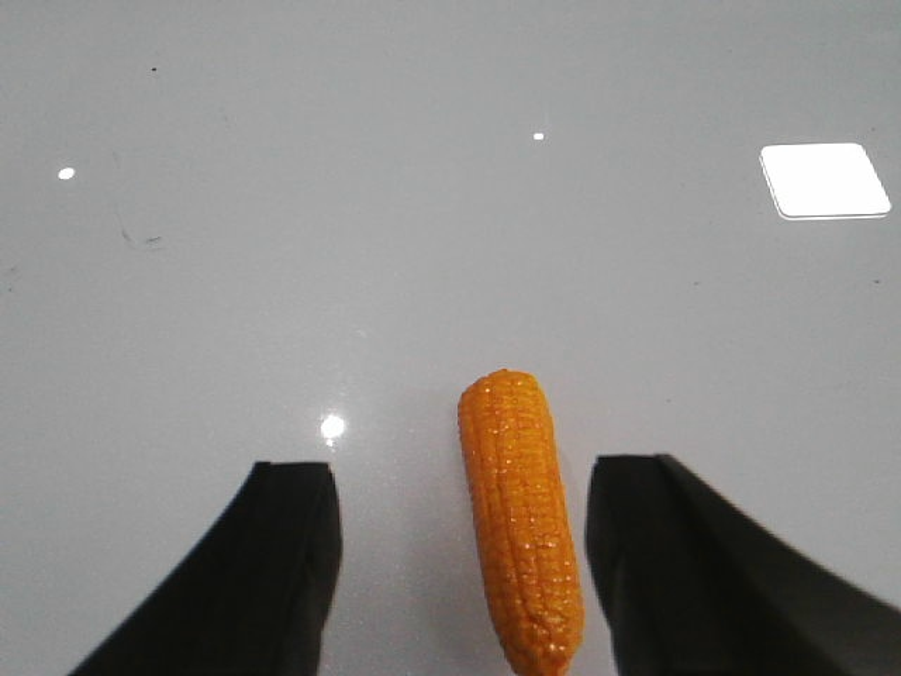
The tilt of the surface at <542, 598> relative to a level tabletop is 12°.
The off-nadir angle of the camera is 37°.
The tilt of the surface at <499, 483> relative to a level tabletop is 17°.
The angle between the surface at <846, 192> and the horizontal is 0°.
